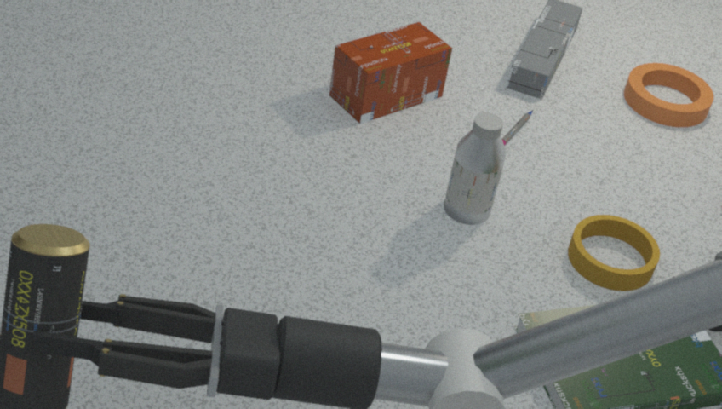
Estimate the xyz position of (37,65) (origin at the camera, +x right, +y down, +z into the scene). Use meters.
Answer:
(-0.385, -0.165, 1.251)

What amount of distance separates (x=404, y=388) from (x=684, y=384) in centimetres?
32.8

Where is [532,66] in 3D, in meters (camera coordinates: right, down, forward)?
(0.215, -0.173, 1.318)

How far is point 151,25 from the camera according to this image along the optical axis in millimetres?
1348

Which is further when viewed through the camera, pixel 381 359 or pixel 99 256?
pixel 99 256

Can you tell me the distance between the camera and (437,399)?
76.7cm

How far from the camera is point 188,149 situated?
1165 millimetres

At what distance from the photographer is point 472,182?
1.091 m

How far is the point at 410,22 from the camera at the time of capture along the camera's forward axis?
1.433 meters

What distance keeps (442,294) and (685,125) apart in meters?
0.468

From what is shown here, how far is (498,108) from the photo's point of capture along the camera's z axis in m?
1.302

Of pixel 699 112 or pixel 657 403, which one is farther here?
pixel 699 112

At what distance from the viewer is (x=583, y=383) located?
3.118 ft

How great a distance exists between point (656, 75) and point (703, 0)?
0.286 m

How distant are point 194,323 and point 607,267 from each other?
466 millimetres

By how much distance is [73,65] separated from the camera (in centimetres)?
126.0

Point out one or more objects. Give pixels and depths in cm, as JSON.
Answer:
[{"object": "box", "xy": [389, 72], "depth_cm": 121.5}]

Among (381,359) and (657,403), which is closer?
(381,359)
